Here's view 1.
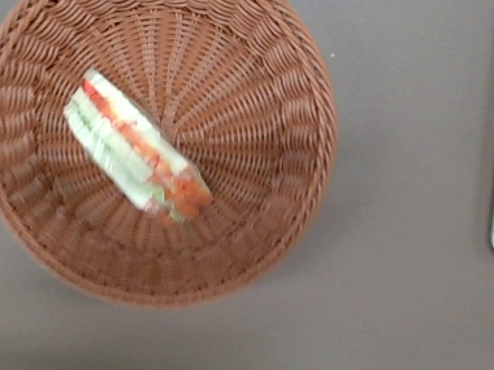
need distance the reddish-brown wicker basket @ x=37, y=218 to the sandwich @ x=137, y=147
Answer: Approx. 13.9 cm.
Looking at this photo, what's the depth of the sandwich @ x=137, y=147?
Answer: Approx. 36.0 cm.
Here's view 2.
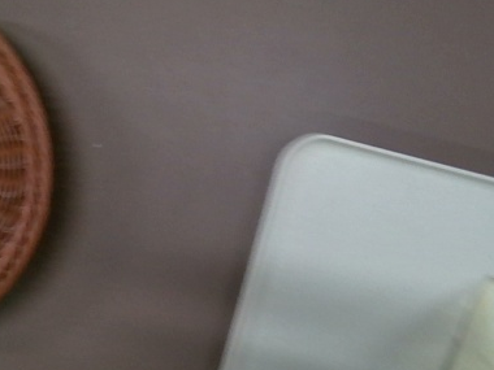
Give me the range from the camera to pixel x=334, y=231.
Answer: Approx. 41.4 cm.
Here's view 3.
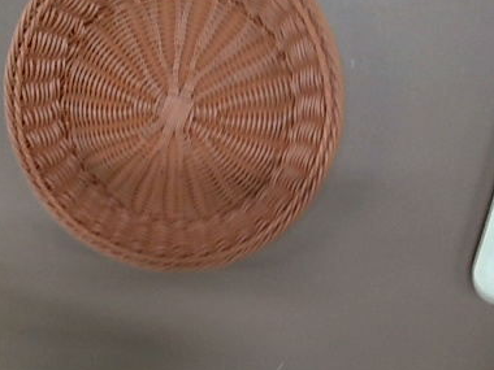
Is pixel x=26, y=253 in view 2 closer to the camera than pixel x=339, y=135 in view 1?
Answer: Yes.
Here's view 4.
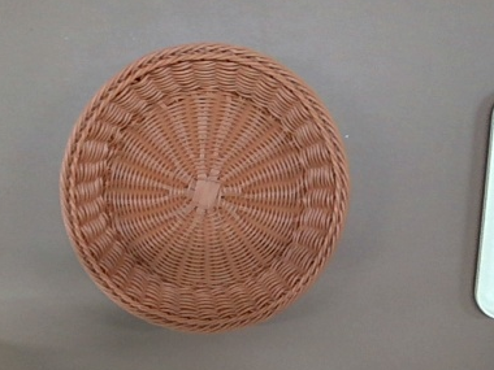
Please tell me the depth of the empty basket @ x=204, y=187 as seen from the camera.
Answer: Approx. 54.9 cm.
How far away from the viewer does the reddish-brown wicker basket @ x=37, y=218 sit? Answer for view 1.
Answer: Approx. 43.0 cm.
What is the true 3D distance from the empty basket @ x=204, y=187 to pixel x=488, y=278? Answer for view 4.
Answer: Approx. 34.5 cm.
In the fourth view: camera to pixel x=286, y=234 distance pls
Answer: Approx. 56.2 cm.
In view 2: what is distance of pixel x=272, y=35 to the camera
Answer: Approx. 41.8 cm.
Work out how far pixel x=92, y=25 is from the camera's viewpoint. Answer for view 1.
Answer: Approx. 42.4 cm.
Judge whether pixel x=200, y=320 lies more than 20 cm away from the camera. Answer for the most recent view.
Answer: Yes.
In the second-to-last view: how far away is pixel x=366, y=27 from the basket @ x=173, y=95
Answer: Approx. 18.4 cm.
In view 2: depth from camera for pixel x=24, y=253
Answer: Approx. 38.0 cm.
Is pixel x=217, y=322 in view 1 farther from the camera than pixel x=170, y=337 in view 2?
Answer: Yes.
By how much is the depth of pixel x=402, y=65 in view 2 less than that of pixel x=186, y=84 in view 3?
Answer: 6.2 cm.
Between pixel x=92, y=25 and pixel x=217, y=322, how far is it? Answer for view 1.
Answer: Approx. 30.4 cm.
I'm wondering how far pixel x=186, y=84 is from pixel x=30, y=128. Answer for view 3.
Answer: Approx. 14.7 cm.
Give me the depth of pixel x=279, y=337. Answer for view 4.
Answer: Approx. 58.4 cm.
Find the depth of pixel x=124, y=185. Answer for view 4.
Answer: Approx. 54.3 cm.
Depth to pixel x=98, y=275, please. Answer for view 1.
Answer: Approx. 43.7 cm.
